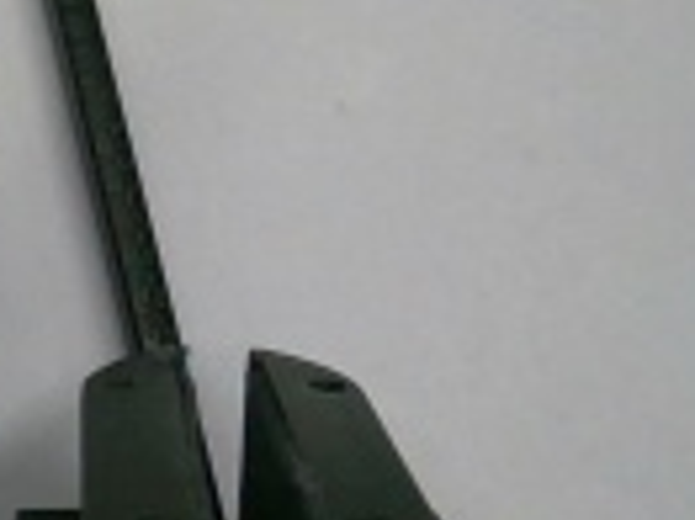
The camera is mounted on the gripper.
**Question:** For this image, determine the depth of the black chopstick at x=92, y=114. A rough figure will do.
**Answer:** The black chopstick at x=92, y=114 sits about 13 centimeters away.

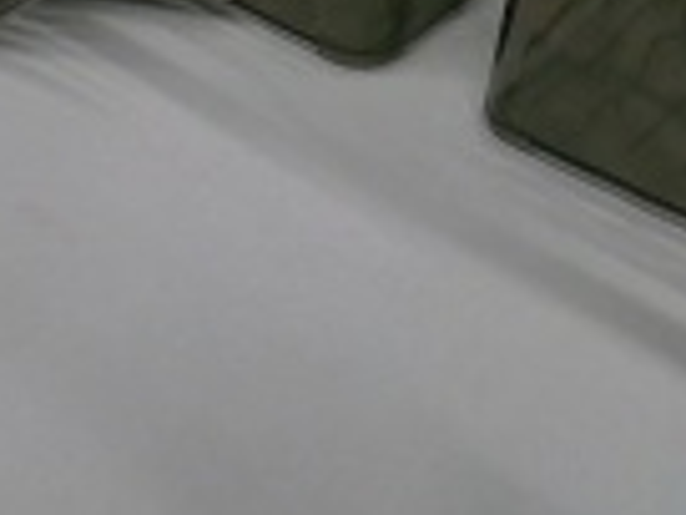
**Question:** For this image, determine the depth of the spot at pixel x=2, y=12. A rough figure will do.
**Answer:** The spot at pixel x=2, y=12 sits about 24 centimeters away.

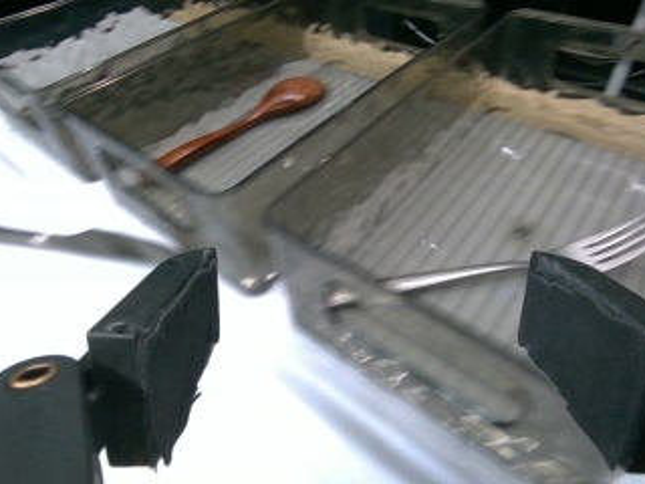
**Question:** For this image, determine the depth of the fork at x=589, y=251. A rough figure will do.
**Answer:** The fork at x=589, y=251 sits about 24 centimeters away.

